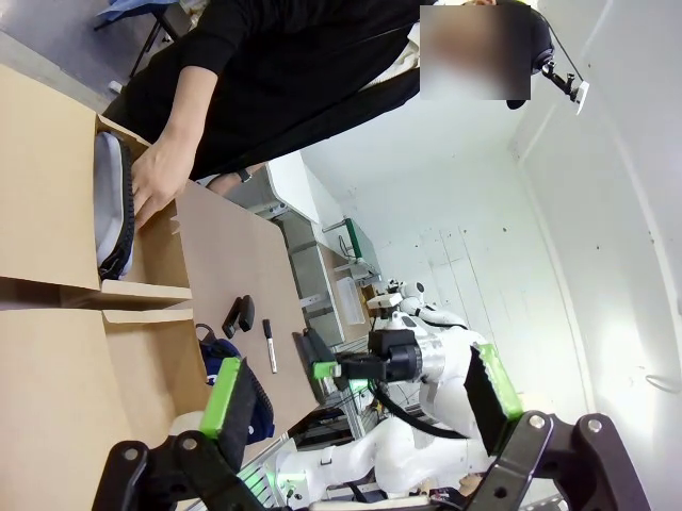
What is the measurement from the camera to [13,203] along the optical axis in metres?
0.269

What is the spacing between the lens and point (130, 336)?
1.621 ft

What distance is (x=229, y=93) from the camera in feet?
2.310

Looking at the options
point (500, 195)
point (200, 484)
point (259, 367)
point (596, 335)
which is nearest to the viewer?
point (200, 484)

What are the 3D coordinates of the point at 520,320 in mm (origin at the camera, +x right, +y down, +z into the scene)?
(1580, 526, 3124)

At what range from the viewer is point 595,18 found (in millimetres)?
1623

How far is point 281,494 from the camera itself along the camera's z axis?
91.8cm

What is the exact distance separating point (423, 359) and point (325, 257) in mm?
1418

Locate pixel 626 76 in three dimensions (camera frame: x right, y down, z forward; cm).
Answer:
(164.8, -107.0, 160.7)

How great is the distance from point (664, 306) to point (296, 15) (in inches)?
100.00

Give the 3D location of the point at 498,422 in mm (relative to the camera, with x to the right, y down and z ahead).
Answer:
(47, 48, 102)

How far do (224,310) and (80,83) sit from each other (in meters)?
1.405

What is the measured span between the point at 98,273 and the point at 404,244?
312.1cm

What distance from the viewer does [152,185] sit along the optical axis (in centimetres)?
46.8

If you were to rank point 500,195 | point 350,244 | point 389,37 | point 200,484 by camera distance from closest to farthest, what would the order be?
point 200,484 < point 389,37 < point 350,244 < point 500,195

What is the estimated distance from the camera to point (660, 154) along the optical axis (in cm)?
156.2

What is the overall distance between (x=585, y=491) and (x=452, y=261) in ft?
11.006

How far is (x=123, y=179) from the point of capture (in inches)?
16.51

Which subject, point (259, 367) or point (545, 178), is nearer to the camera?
point (259, 367)

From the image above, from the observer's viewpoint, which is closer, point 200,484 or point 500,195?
point 200,484

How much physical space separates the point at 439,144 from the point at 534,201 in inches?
42.56

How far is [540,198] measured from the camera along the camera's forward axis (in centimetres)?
320.5

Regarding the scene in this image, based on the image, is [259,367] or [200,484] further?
[259,367]
